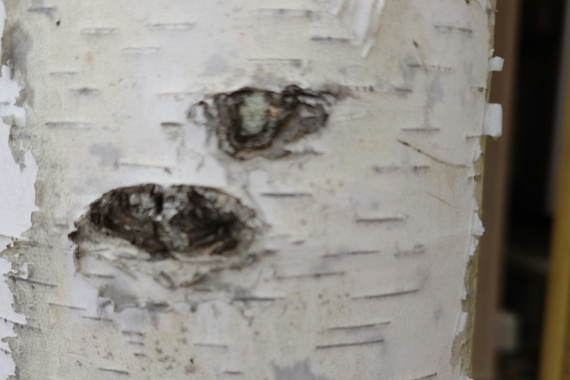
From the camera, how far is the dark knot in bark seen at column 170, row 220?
Roughly 23.9 centimetres.

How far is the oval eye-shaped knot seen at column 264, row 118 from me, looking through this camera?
Approximately 23.5 centimetres.

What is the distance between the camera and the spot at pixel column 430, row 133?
Close to 25.6 centimetres.

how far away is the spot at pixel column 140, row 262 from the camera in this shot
It's 24.4 centimetres away.

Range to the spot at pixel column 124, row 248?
Estimated at 24.5 centimetres.

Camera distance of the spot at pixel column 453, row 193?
26.8 centimetres.

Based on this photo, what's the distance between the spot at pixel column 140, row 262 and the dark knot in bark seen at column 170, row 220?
Just about 1.6 centimetres.

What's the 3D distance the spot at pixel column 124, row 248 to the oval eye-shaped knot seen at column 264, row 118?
It's about 5.7 centimetres.

